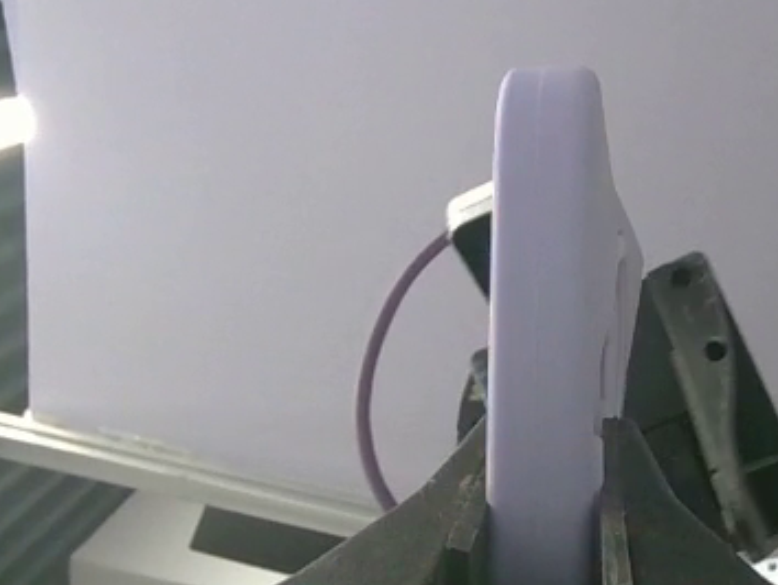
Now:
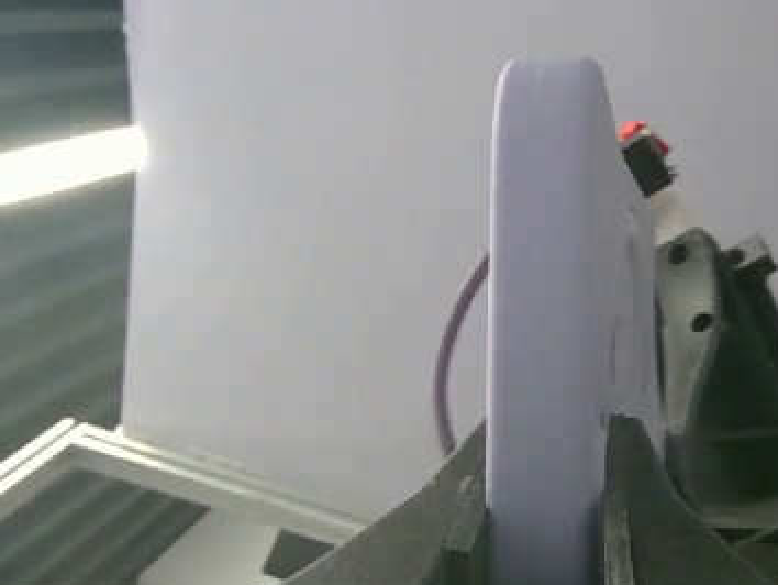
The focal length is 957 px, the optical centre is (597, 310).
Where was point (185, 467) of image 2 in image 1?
[101, 449]
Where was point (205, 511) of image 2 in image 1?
[129, 492]
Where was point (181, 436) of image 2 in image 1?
[93, 418]
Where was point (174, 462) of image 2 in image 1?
[89, 445]
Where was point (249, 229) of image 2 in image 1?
[148, 202]
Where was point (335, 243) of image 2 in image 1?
[239, 212]
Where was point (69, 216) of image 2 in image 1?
out of view
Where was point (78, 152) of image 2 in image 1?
out of view
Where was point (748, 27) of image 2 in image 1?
out of view
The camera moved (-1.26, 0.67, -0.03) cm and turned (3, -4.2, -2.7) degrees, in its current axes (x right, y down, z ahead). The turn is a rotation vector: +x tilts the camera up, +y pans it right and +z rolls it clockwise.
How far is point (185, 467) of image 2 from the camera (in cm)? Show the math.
In image 1: (101, 449)
Lens distortion: small
Corrected for the turn = (101, 449) rotated by (-3, 4.2, 2.7) degrees = (176, 474)
Shift in x = 176 - 185 = -9 px, too small to triangulate
Estimated depth ≈ 96.4 cm
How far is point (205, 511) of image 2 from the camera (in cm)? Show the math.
In image 1: (129, 492)
Lens distortion: small
Corrected for the turn = (129, 492) rotated by (-3, 4.2, 2.7) degrees = (200, 517)
Shift in y = 517 - 511 = 6 px, too small to triangulate
Estimated depth ≈ 378.0 cm
